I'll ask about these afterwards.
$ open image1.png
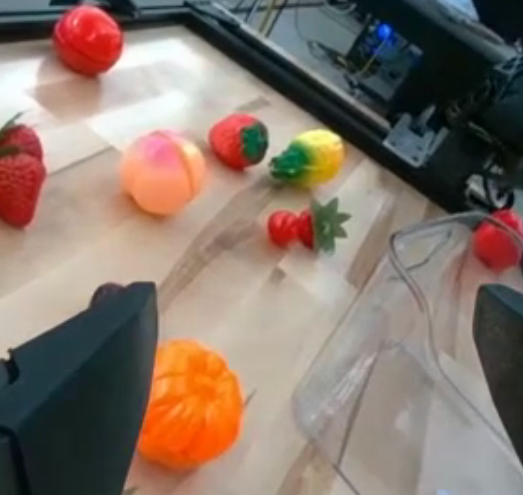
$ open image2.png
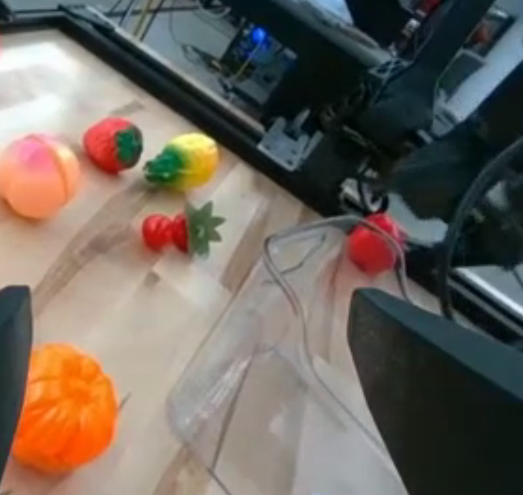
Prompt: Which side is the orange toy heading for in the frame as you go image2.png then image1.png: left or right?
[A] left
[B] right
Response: [B]

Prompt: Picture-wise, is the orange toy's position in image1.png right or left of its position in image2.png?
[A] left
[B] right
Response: [B]

